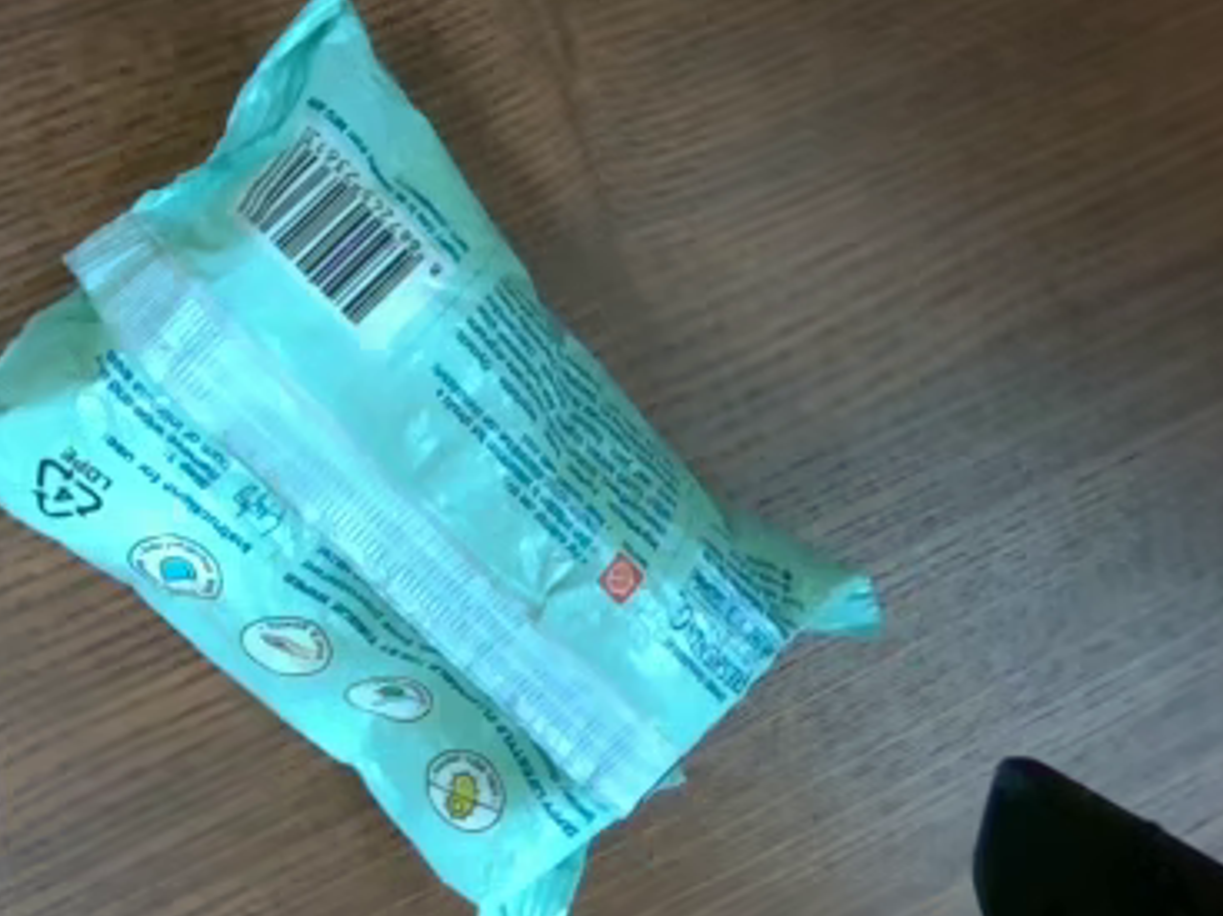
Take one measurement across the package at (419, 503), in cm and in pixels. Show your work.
Real span: about 10.4 cm
Edge pixels: (121, 219), (683, 755)
Span in the image = sqrt((683 - 121)^2 + (755 - 219)^2) = 777 px
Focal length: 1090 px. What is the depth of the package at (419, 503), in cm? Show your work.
Depth = focal length * real span / span in the image = 1090 * 10.4 / 777 = 14.6 cm
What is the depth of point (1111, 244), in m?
0.207
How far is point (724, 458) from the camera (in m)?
0.190
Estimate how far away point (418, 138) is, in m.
0.144
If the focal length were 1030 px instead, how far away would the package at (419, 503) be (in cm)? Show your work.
Depth = focal length * real span / span in the image = 1030 * 10.4 / 777 = 13.8 cm
